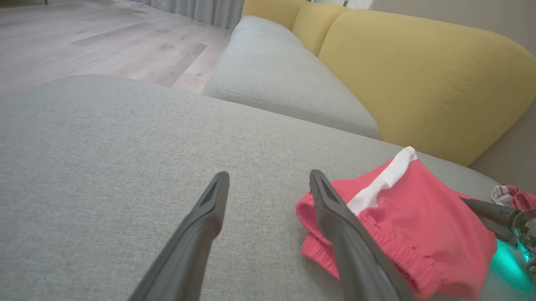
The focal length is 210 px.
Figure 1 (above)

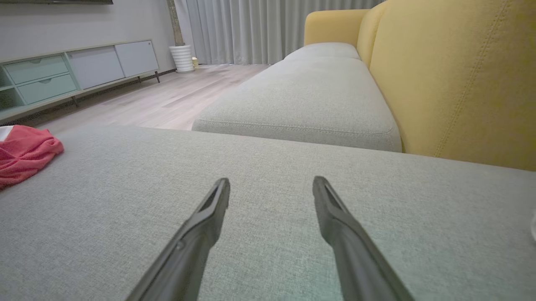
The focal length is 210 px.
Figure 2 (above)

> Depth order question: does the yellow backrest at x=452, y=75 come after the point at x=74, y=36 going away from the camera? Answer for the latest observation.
no
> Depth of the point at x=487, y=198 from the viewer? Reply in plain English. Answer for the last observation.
Roughly 21.1 cm from the viewpoint.
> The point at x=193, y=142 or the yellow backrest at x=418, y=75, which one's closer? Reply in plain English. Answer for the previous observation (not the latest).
The point at x=193, y=142 is closer.
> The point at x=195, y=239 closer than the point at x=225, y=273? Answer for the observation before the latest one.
yes
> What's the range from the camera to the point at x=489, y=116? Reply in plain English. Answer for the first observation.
Approximately 54.2 cm.
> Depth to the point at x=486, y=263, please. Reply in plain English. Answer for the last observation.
I'd estimate 14.9 cm.
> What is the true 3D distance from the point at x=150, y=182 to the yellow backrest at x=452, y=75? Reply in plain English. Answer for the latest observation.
roughly 51.0 cm
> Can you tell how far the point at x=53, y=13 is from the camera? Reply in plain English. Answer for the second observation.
176.3 cm, roughly.
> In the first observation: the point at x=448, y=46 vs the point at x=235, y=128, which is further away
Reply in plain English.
Probably the point at x=448, y=46.
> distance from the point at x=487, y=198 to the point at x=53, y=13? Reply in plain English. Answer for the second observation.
309.4 cm or so.
